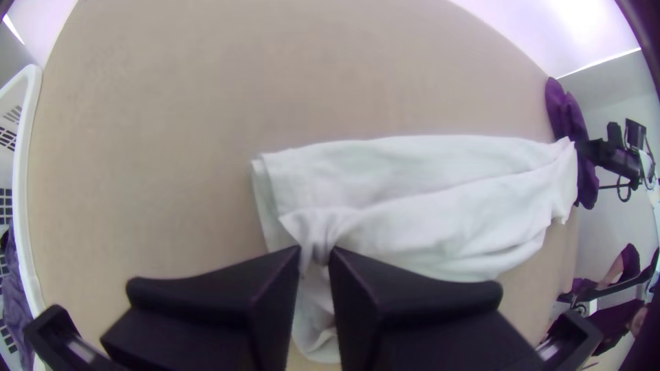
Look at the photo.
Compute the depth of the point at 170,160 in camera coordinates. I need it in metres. about 0.137 m
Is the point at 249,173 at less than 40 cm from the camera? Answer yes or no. yes
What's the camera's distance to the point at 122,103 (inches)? about 5.0 in
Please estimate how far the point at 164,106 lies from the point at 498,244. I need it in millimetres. about 312 mm
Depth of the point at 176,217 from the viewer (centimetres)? about 13.6 cm
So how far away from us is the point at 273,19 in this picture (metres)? about 0.164 m
